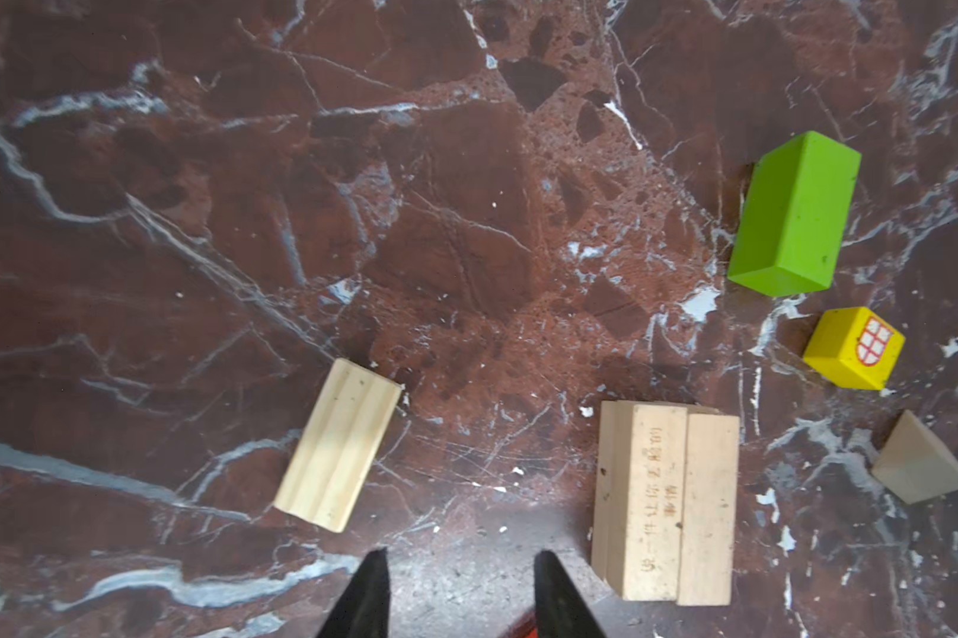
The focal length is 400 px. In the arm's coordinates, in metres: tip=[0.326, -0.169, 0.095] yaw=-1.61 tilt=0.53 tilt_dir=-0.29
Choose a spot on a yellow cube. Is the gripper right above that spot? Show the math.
Yellow cube: at (854, 346)
Going straight down, the gripper lands at: (434, 478)
Error right in the picture ≈ 0.201 m
Error up in the picture ≈ 0.057 m
Picture right, in the arm's axes = (cos(yaw), sin(yaw)) = (cos(-1.61), sin(-1.61)) = (-0.039, -0.999)
Picture up, in the arm's axes = (-sin(yaw), cos(yaw)) = (0.999, -0.039)
Move = error right × picture right + error up × picture up = 0.201 × (-0.039, -0.999) + 0.057 × (0.999, -0.039) = (0.049, -0.203) m
Target = tip + move = (0.326, -0.169) + (0.049, -0.203) = (0.375, -0.372) m
Length of the move = √(0.049² + (-0.203)²) = 0.209 m
Lined up (within 0.02 m)? 0.209 ≥ 0.02, so no
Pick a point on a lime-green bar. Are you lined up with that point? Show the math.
Lime-green bar: at (795, 215)
Going straight down, the gripper lands at: (434, 478)
Error right in the picture ≈ 0.157 m
Error up in the picture ≈ 0.110 m
Picture right, in the arm's axes = (cos(yaw), sin(yaw)) = (cos(-1.61), sin(-1.61)) = (-0.039, -0.999)
Picture up, in the arm's axes = (-sin(yaw), cos(yaw)) = (0.999, -0.039)
Move = error right × picture right + error up × picture up = 0.157 × (-0.039, -0.999) + 0.110 × (0.999, -0.039) = (0.104, -0.161) m
Target = tip + move = (0.326, -0.169) + (0.104, -0.161) = (0.430, -0.330) m
Length of the move = √(0.104² + (-0.161)²) = 0.192 m
Lined up (within 0.02 m)? 0.192 ≥ 0.02, so no
